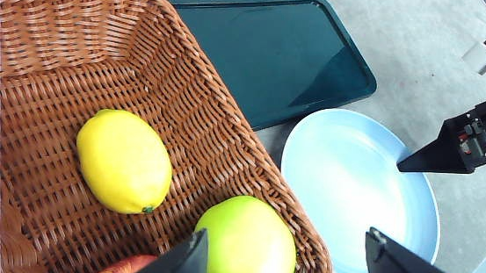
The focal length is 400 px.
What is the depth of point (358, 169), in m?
0.449
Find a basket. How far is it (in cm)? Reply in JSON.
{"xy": [264, 174], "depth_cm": 31.3}
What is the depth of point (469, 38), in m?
0.751
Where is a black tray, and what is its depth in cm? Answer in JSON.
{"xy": [264, 55], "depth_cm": 44.7}
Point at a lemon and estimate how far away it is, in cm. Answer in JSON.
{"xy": [124, 161], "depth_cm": 25.8}
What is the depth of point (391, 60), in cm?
58.4
